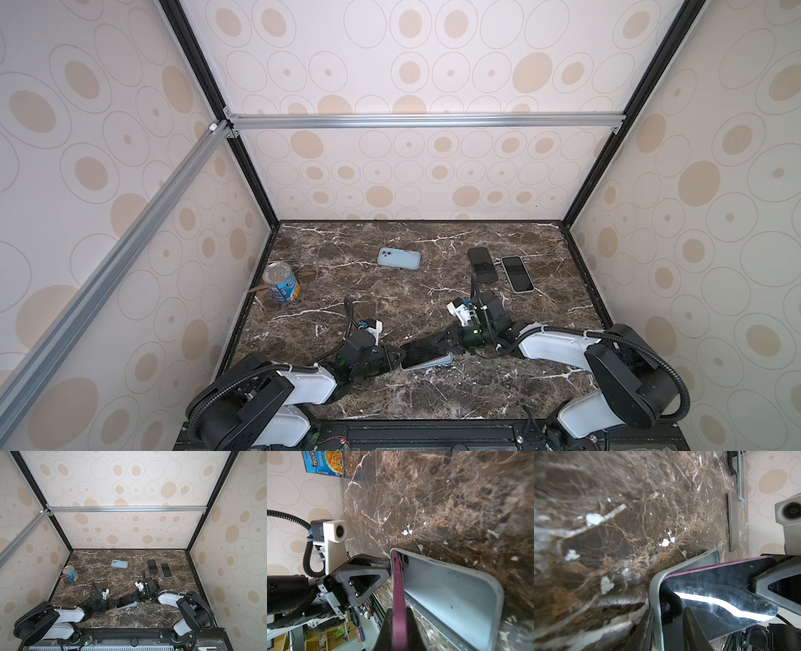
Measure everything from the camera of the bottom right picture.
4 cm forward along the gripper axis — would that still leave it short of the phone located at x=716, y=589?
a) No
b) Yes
a
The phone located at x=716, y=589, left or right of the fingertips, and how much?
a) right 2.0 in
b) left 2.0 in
a
